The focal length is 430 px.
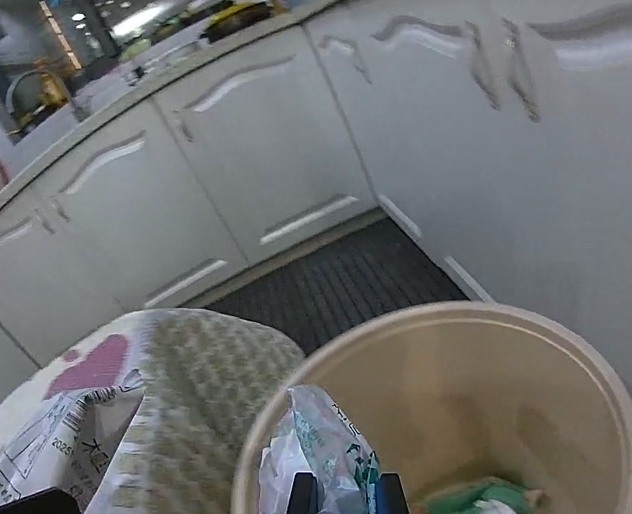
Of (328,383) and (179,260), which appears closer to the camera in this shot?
(328,383)

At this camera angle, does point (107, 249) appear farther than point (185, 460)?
Yes

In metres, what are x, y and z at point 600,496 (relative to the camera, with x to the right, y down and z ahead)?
(0.209, 0.159, 0.229)

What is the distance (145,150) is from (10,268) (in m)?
0.608

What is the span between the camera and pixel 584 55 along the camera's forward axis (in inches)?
10.75

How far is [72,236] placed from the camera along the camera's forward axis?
1241mm

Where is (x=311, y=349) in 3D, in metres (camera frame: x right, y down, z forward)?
(-0.013, 0.231, 1.076)

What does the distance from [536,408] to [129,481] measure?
0.317m

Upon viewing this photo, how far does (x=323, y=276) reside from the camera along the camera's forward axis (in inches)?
50.84

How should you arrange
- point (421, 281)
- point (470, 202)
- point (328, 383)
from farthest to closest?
point (421, 281), point (470, 202), point (328, 383)

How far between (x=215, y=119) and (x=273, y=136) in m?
0.182

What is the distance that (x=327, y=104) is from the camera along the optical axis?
1.271 m

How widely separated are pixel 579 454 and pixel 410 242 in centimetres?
101.2

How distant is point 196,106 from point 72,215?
50.0 centimetres

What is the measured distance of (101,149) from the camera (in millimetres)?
1160

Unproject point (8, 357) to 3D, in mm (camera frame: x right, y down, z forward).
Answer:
(-1098, 273, 1238)

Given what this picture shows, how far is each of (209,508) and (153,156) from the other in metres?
1.148

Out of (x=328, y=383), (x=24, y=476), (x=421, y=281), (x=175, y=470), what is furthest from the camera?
(x=421, y=281)

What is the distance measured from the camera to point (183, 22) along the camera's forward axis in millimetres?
1537

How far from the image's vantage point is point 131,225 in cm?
128.6

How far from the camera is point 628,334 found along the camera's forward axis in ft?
1.171

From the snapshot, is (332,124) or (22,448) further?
(332,124)

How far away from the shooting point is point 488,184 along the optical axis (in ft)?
1.912
